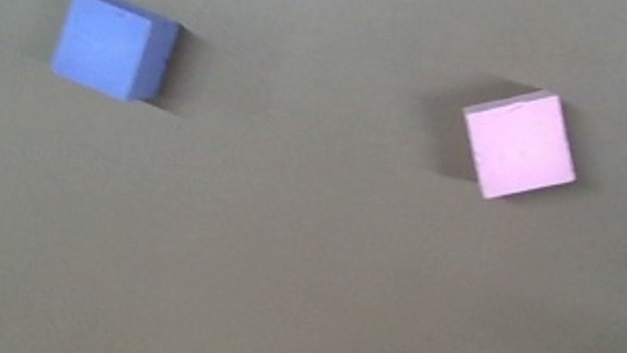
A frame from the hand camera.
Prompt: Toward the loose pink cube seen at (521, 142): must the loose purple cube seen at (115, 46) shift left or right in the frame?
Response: right

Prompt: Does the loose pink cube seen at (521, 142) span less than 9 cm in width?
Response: yes

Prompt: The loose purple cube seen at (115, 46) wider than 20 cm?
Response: no

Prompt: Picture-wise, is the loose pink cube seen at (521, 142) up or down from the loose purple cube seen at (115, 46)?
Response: down

